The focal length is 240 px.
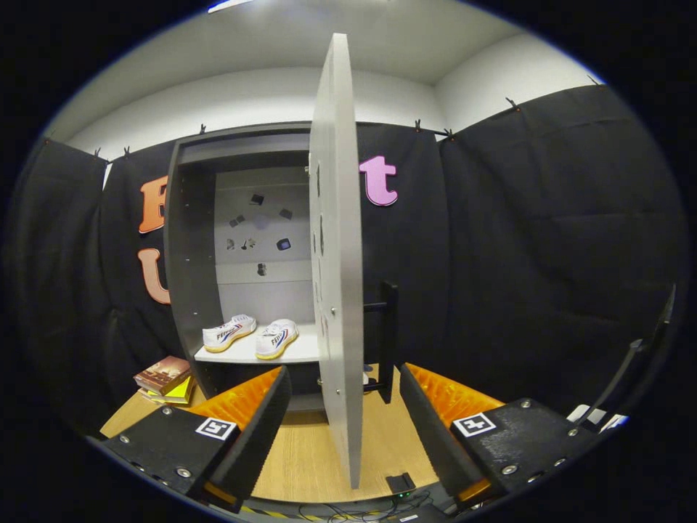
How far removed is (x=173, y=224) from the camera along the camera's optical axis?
1.421 ft

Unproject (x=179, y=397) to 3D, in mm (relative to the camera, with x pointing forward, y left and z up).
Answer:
(481, 535, -485)

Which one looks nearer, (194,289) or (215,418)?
(215,418)

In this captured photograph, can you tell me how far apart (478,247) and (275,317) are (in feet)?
2.764

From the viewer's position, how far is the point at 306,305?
2.486 ft

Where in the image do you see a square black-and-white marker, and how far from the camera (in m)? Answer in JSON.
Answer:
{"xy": [215, 428], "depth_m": 0.057}

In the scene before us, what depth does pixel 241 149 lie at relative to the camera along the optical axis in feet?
1.508

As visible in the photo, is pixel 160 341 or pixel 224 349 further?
pixel 160 341

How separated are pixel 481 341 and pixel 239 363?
2.952ft

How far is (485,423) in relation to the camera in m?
0.058

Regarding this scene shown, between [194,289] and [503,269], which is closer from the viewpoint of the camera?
[194,289]

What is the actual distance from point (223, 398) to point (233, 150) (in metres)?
0.565

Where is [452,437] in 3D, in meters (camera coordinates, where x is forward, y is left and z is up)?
(0.059, -0.040, -0.076)

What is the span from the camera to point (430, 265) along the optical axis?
94.5cm

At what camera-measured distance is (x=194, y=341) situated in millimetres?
470

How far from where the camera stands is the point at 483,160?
80.7 cm

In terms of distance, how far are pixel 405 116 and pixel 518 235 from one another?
95.4cm

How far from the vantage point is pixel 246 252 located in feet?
2.360

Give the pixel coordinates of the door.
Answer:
(337, 254)

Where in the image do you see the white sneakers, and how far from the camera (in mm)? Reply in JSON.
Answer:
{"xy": [276, 338], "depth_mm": 519}

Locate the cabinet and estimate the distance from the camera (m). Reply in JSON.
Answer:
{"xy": [192, 240], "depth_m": 0.531}
